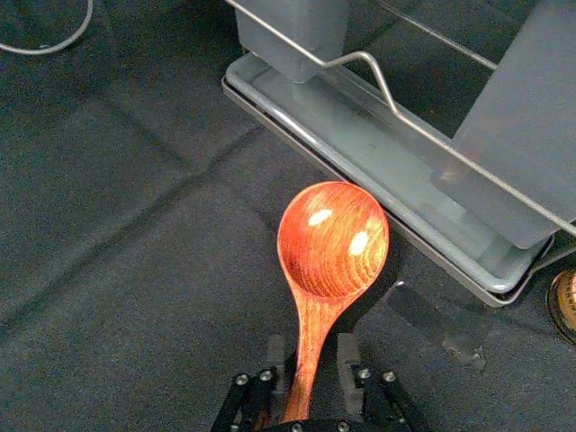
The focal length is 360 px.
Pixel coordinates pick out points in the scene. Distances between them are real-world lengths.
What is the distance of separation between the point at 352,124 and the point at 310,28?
0.08 metres

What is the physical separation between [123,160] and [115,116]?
4.2 centimetres

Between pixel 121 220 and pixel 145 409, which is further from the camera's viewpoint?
pixel 121 220

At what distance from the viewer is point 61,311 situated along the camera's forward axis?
197 millimetres

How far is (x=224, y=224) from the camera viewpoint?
223 mm

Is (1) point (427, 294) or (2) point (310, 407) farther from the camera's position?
(1) point (427, 294)

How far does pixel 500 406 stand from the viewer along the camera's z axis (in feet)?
0.58

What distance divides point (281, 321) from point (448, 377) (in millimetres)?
92

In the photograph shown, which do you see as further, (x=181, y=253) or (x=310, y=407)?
(x=181, y=253)

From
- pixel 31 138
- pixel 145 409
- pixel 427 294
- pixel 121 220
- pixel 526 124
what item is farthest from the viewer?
pixel 31 138

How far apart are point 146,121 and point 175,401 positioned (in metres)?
0.19

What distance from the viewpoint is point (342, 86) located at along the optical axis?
10.32 inches

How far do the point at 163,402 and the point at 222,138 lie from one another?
6.68 inches

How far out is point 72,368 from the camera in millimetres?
184

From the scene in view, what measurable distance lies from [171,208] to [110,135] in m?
0.08

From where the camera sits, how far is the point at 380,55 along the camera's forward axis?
29.5cm

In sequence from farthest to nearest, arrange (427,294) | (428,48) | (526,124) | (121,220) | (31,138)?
(428,48) → (31,138) → (121,220) → (427,294) → (526,124)

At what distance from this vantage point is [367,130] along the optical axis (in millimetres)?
247

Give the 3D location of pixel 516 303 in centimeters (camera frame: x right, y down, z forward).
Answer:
(13.0, 5.0, 20.0)

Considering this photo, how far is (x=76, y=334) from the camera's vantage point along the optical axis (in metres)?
0.19

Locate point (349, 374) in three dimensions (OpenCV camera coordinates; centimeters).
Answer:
(2.5, 6.3, 14.1)

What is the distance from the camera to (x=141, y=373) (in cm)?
18.4

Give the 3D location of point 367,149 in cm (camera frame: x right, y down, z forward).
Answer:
(5.4, -4.5, 23.9)
